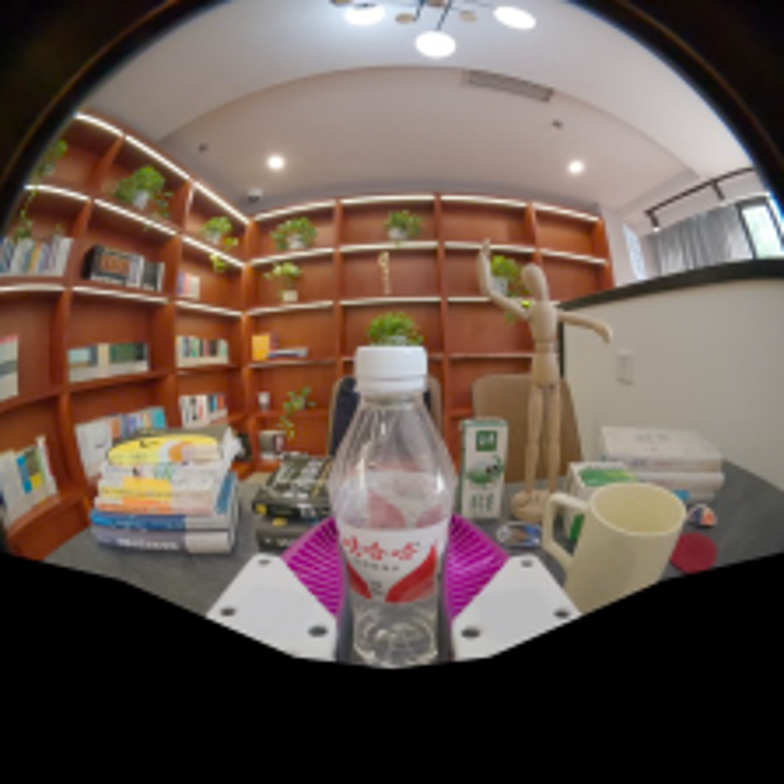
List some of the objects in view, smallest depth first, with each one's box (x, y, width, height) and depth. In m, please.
green white carton: [564, 462, 73, 80], 0.292 m
wooden mannequin figure: [476, 242, 136, 283], 0.330 m
book: [91, 472, 147, 60], 0.337 m
green white carton: [458, 416, 50, 106], 0.355 m
book: [252, 452, 80, 70], 0.375 m
brown chair: [472, 374, 109, 109], 0.953 m
brown chair: [326, 374, 118, 81], 1.012 m
green potted plant: [200, 217, 31, 28], 1.808 m
green potted plant: [385, 210, 35, 35], 2.121 m
green potted plant: [273, 217, 45, 35], 2.142 m
green potted plant: [368, 312, 56, 34], 2.172 m
green potted plant: [266, 262, 35, 39], 2.239 m
wooden bookshelf: [0, 112, 612, 448], 2.296 m
green potted plant: [276, 385, 39, 56], 2.394 m

